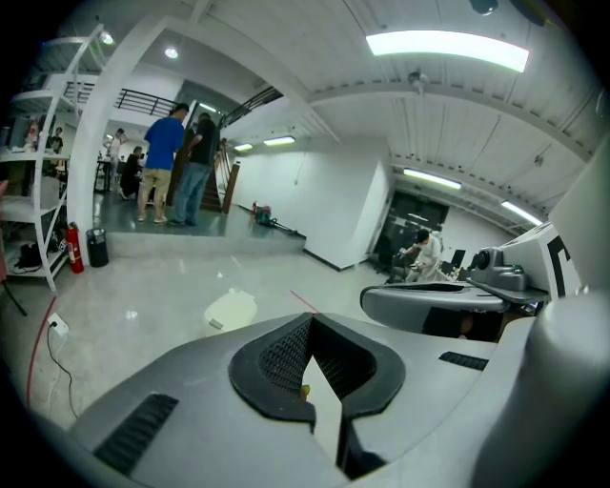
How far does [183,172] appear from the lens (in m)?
1.431

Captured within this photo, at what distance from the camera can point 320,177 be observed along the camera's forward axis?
3090 mm

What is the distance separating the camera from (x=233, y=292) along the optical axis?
4.280 ft

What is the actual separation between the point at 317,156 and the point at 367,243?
2.535 meters

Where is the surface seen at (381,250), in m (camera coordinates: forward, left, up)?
(3.900, -2.125, -0.189)

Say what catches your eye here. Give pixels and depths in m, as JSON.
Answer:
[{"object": "bin", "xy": [230, 310], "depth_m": 0.649}]

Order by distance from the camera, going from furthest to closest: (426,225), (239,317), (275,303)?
1. (426,225)
2. (275,303)
3. (239,317)

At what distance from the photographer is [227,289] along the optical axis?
131.2cm

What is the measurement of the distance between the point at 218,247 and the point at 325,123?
9.165ft

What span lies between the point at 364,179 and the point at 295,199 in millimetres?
1700

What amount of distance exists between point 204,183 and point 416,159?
4028 mm

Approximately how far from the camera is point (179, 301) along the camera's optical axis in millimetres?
901

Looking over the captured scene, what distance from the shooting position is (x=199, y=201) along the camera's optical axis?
181.2 centimetres

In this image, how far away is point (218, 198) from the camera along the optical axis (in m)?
3.424

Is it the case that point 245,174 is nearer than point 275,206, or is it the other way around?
point 275,206

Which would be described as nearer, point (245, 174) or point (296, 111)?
point (296, 111)

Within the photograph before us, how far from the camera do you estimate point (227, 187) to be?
3.195m

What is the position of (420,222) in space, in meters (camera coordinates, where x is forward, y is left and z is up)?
(3.908, -3.604, 0.679)
